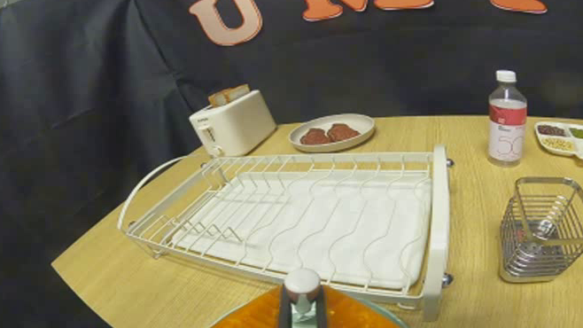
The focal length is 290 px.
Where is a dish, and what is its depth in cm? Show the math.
Position in the image: (359, 122)
Opposite edges: (290, 142), (374, 125)
Span in the image = √((374 − 290)² + (142 − 125)²) = 86 px
Actual span ≈ 19.8 cm
Distance = focal length × actual span / span in the image = 290 × 19.8 / 86 = 66.8 cm
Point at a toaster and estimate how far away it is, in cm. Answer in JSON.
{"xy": [233, 127], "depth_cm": 63.1}
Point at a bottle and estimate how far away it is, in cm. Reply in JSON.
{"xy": [509, 102], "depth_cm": 31.0}
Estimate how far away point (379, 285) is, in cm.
28.4
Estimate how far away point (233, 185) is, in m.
0.566
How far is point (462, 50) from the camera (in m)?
0.494
